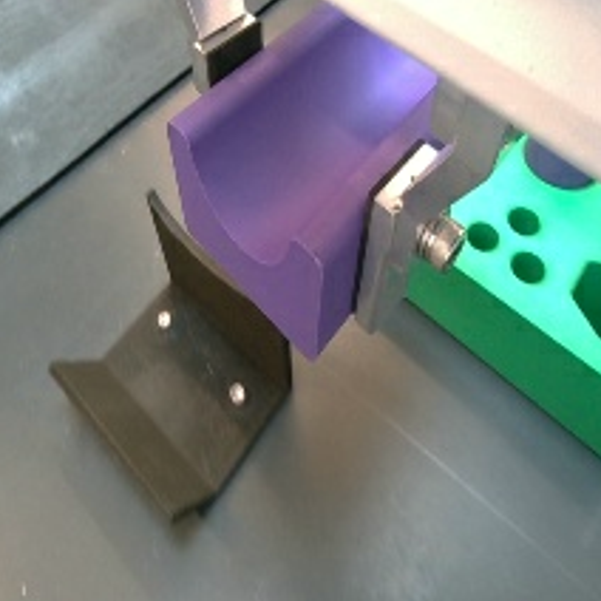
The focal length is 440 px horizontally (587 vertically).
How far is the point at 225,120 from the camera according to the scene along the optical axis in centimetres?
13.1

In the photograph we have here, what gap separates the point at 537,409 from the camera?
0.296m

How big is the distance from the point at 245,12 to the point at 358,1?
76 millimetres

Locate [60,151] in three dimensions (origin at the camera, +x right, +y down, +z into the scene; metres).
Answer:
(-0.231, -0.108, 0.416)

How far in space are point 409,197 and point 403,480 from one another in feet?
0.662

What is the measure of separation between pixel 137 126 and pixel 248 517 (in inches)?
13.07

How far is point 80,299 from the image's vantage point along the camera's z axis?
1.148 feet

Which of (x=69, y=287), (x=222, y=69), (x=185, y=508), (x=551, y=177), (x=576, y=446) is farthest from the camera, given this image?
(x=69, y=287)

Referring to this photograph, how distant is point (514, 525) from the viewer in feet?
0.858

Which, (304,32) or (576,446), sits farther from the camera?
(576,446)

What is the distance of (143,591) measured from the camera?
0.248 meters

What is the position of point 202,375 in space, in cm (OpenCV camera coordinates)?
(-6.9, 3.9, 30.6)

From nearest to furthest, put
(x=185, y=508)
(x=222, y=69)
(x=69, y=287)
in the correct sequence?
1. (x=222, y=69)
2. (x=185, y=508)
3. (x=69, y=287)

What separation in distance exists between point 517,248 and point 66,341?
0.328m

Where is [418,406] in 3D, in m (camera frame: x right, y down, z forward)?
(0.079, 0.054, 0.299)

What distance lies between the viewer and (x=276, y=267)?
0.121 metres

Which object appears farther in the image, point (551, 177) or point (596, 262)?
point (551, 177)

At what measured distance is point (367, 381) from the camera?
0.310 metres

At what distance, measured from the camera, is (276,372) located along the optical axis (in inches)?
11.68

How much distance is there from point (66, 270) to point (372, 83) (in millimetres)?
305

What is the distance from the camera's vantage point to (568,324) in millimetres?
266

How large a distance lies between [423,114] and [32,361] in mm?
315

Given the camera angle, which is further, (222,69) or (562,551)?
(562,551)
